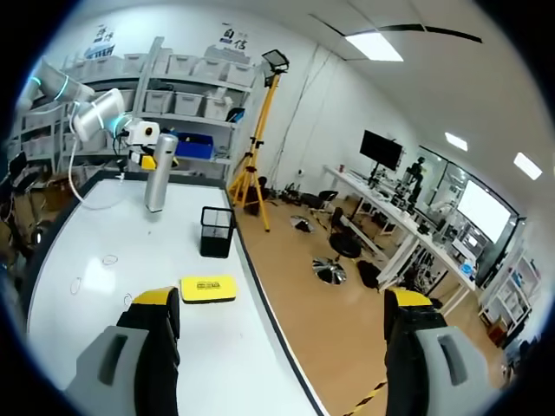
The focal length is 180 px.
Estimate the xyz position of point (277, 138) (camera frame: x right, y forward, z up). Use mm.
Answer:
(-58, 2567, 1098)

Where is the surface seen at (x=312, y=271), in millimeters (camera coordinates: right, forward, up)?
(287, 1631, -558)

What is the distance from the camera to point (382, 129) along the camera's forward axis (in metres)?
3.29

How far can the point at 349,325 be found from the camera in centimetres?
117.0

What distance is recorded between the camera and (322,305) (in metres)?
1.31

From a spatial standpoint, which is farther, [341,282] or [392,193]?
[392,193]

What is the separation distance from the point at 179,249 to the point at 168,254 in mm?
35

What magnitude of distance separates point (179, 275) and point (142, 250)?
12.1cm

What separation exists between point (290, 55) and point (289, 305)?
302.7 centimetres

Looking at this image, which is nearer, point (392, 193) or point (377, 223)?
point (392, 193)

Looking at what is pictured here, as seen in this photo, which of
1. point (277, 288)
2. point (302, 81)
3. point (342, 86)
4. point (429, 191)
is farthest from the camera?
point (429, 191)

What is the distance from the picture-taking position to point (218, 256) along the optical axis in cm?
41.6

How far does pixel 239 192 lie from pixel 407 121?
4487mm

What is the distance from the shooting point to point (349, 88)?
99.64 inches

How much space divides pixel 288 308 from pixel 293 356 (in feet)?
3.42

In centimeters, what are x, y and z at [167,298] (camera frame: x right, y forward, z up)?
(-5.9, 7.3, -4.5)

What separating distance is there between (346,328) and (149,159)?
1.52 metres

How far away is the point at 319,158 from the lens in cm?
304.0

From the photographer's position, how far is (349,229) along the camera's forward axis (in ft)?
8.38

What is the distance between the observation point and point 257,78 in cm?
186.1

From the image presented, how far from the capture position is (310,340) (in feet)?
3.30

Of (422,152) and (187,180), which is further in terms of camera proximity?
(422,152)

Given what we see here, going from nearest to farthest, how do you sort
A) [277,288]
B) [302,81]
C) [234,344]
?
[234,344] < [277,288] < [302,81]
